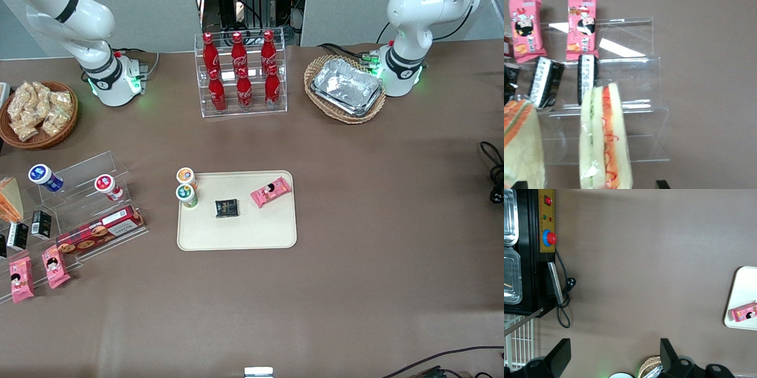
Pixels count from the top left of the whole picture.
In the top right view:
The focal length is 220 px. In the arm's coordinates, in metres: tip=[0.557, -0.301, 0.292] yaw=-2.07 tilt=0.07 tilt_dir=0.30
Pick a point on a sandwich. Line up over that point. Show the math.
Sandwich: at (605, 142)
Spot straight below the gripper: (602, 153)
Gap right in the picture ≈ 0.003 m
Gap up in the picture ≈ 0.009 m
Picture right, in the arm's axes = (cos(yaw), sin(yaw)) = (cos(-2.07), sin(-2.07)) = (-0.479, -0.878)
Picture up, in the arm's axes = (-sin(yaw), cos(yaw)) = (0.878, -0.479)
Move = gap right × picture right + gap up × picture up = 0.003 × (-0.479, -0.878) + 0.009 × (0.878, -0.479) = (0.006, -0.007) m
Target = tip + move = (0.557, -0.301) + (0.006, -0.007) = (0.563, -0.308) m
Distance to move = √(0.006² + (-0.007)²) = 0.009 m
Lined up already (within 0.02 m)? 0.009 < 0.02, so yes
